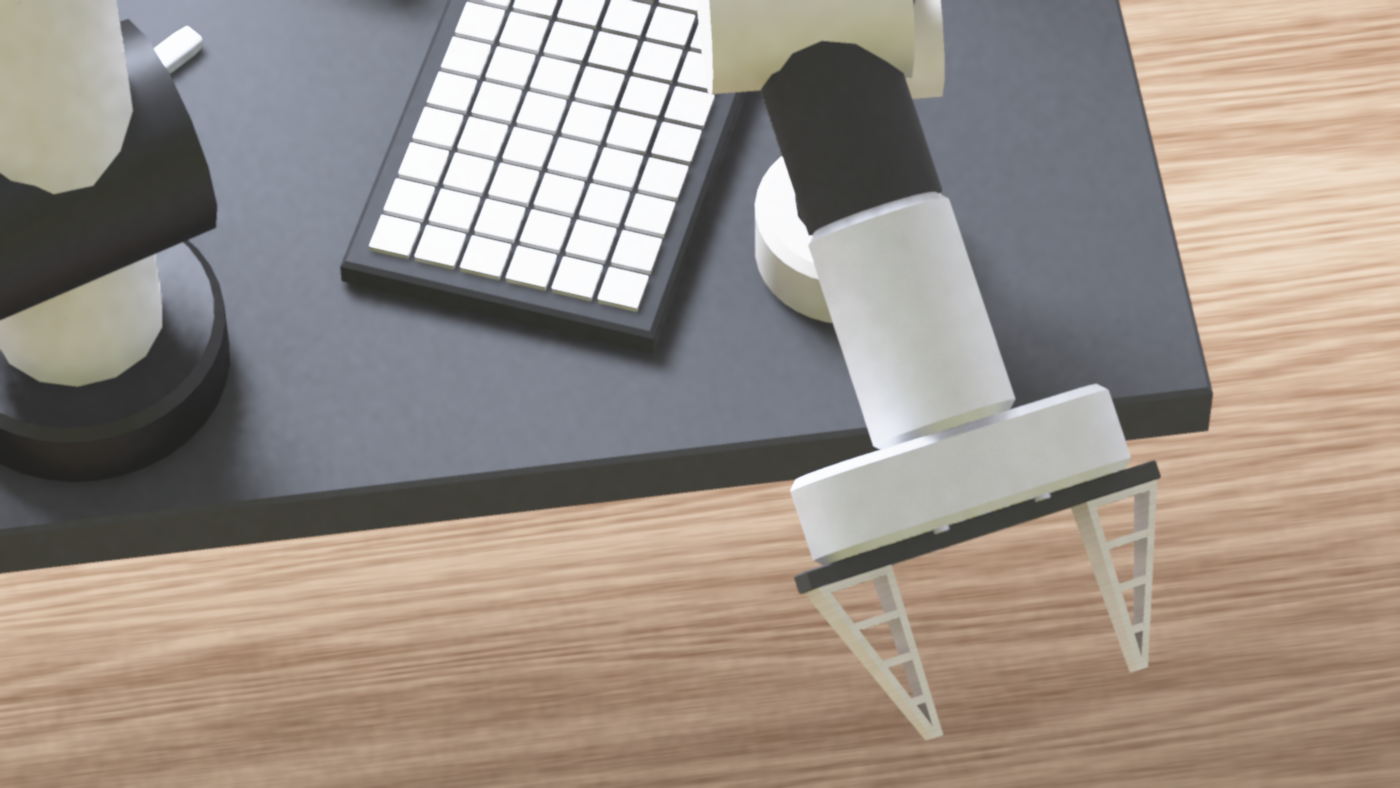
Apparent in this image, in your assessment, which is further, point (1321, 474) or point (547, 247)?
point (1321, 474)

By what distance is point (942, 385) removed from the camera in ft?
5.297

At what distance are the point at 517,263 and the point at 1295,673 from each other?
87.8cm

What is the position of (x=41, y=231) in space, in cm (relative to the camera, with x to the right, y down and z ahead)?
(-24.3, -6.0, 199.5)

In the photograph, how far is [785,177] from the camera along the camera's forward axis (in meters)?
2.150

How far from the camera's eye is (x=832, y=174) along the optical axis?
5.320 feet

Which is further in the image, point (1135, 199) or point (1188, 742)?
point (1188, 742)

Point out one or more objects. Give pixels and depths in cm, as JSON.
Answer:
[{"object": "plug", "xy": [179, 48], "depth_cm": 222.4}]

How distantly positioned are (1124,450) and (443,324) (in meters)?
0.565

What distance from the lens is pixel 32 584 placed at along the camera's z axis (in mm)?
2942

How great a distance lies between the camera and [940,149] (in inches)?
86.69

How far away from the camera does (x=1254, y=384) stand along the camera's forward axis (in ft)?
9.898

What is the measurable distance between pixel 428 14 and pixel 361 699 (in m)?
0.733

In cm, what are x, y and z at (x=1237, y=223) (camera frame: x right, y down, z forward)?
(30.6, -9.7, 308.2)

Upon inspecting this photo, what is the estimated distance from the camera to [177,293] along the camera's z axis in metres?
2.118

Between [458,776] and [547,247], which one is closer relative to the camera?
[547,247]

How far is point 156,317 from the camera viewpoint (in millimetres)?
2098

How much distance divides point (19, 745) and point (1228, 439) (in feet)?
2.246
